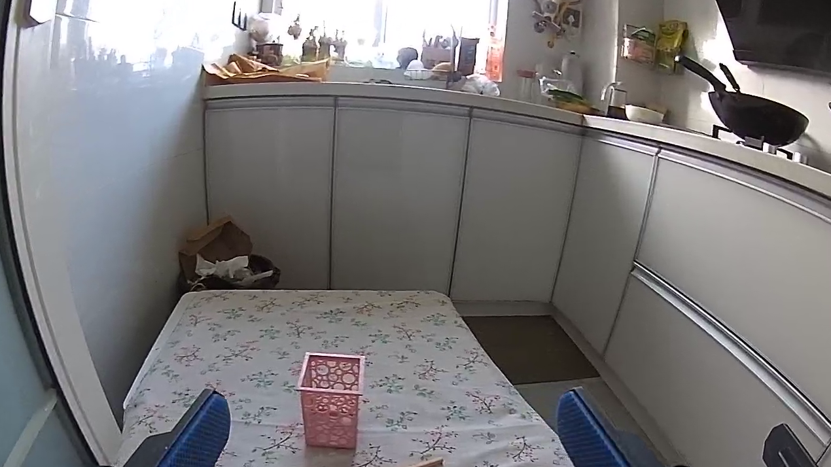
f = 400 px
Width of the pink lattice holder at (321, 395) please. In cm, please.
around 6.8 centimetres
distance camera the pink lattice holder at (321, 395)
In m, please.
around 0.446 metres
